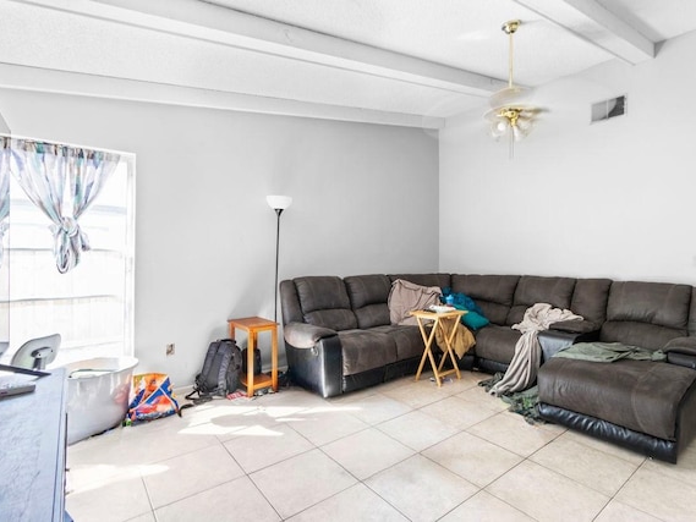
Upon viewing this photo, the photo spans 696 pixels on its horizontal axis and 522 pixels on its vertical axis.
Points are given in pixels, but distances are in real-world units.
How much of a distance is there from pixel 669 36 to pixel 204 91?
4.05 m

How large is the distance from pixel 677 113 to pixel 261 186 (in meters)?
3.86

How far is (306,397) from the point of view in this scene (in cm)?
341

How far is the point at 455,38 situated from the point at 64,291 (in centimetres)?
376

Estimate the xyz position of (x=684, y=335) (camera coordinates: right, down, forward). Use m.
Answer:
(2.70, 0.60, 3.02)

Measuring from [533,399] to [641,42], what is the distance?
3114mm

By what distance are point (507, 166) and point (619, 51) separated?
1.61 meters

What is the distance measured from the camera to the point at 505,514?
186 cm

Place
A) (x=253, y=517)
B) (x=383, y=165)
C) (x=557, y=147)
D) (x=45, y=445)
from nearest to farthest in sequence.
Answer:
1. (x=45, y=445)
2. (x=253, y=517)
3. (x=557, y=147)
4. (x=383, y=165)

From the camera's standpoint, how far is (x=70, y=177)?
3.15m

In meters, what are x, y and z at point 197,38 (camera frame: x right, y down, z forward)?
(-0.99, -1.47, 2.63)

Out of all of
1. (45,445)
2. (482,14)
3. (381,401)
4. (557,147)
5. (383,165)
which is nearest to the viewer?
(45,445)

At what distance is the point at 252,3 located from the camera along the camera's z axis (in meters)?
2.49

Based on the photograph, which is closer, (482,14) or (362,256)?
(482,14)

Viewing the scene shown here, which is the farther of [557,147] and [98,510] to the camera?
[557,147]

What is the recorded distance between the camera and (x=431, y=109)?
4.60 metres

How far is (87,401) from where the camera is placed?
2700 mm

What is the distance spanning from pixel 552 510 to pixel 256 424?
6.42ft

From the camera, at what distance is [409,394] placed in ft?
11.2

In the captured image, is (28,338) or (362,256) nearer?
(28,338)

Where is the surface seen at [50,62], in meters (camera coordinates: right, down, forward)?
(-2.06, -1.38, 2.80)

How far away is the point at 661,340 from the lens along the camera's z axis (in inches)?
120

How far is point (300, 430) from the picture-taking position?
2787mm
